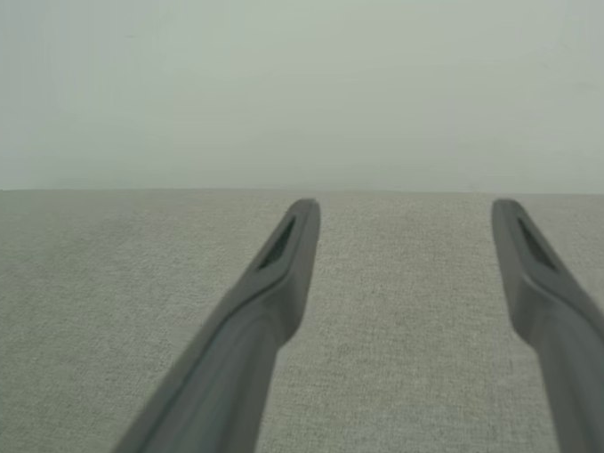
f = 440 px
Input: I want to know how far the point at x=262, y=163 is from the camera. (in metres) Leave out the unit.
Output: 0.730
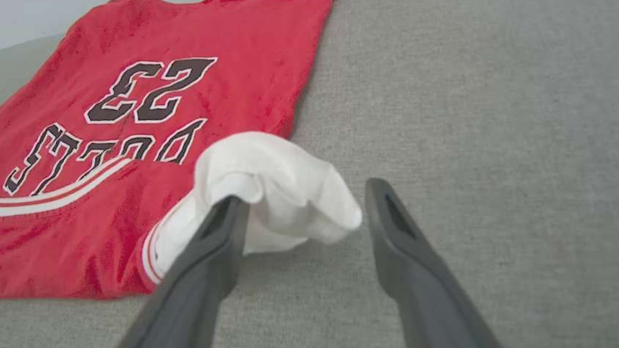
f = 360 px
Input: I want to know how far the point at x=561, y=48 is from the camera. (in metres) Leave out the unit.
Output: 0.228
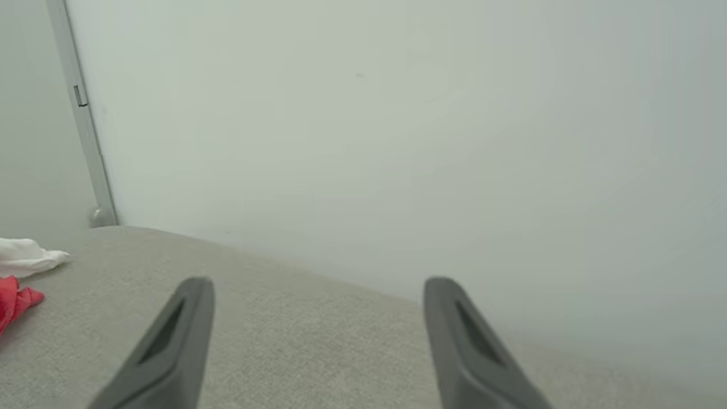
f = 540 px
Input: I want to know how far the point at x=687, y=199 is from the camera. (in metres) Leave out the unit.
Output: 0.498
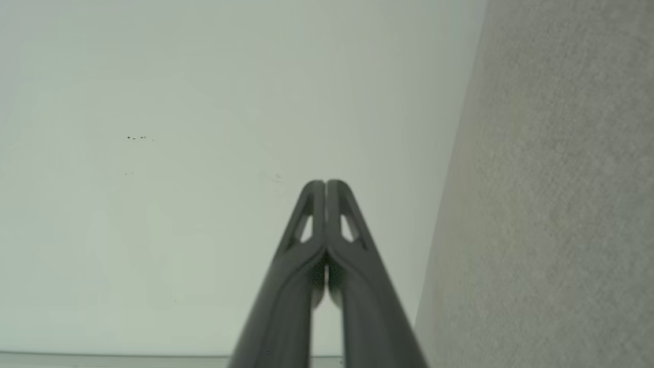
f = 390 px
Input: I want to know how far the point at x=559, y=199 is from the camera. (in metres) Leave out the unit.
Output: 0.225
